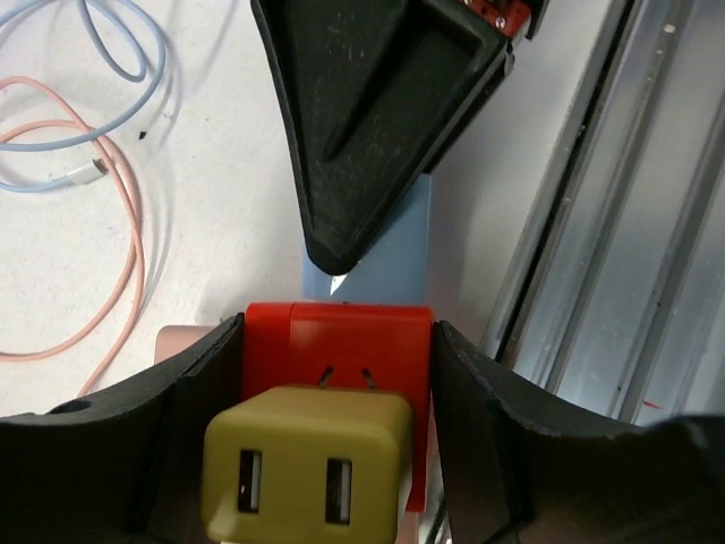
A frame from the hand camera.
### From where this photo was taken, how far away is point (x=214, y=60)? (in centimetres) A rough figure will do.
around 22cm

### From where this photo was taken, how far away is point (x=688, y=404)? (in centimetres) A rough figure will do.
around 16cm

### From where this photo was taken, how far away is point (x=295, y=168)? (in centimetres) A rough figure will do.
around 13cm

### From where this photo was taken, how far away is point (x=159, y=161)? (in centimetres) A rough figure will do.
around 22cm

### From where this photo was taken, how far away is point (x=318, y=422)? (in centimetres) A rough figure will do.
around 9cm

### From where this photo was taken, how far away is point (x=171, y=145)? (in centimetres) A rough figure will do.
around 22cm

